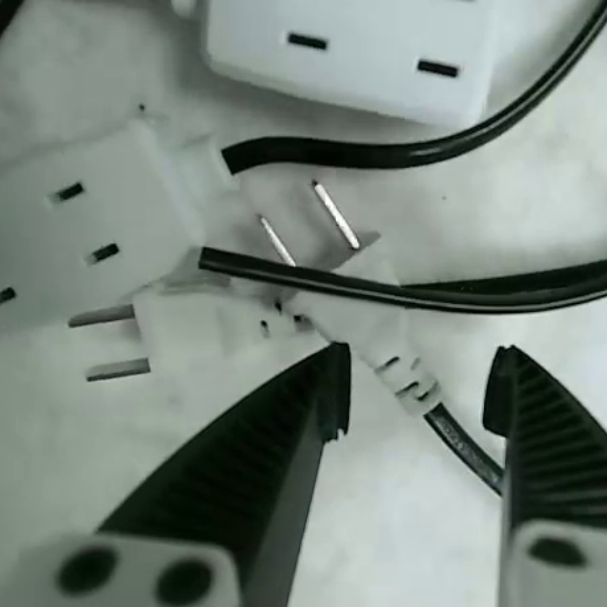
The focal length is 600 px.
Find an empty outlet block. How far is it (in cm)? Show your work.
Location: (352, 25)
Opposite edges: (204, 50), (493, 50)
Apparent span = 493 - 204 = 289 px
Actual span ≈ 4.9 cm
Distance = focal length × actual span / apparent span = 600 × 4.9 / 289 = 10.2 cm
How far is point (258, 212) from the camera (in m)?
0.13
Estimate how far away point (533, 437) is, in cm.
9.9
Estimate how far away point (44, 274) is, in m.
0.11
